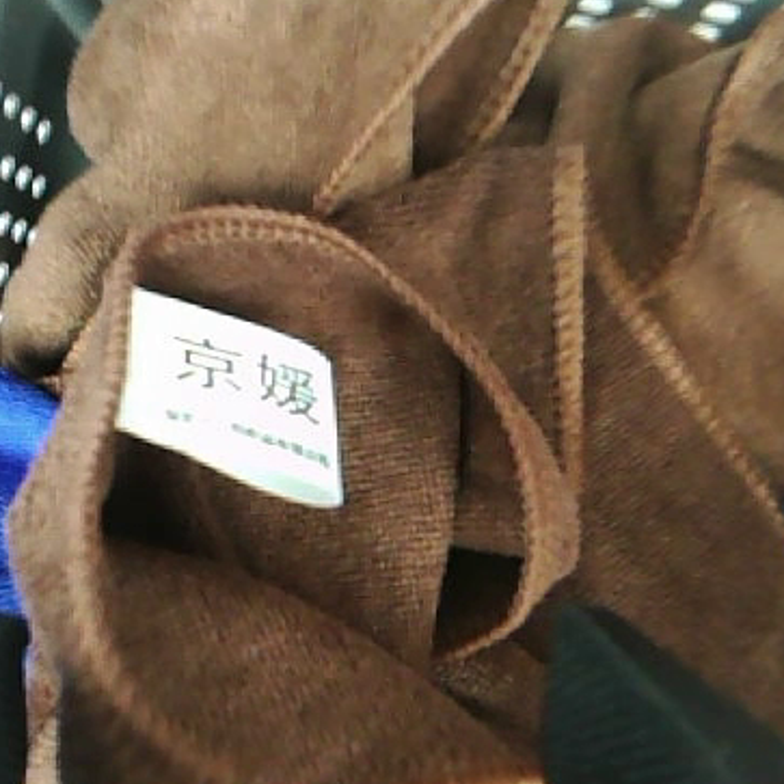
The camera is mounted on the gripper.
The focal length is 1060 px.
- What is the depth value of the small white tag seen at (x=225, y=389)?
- 14.1cm
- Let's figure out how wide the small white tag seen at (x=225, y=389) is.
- 3.1cm
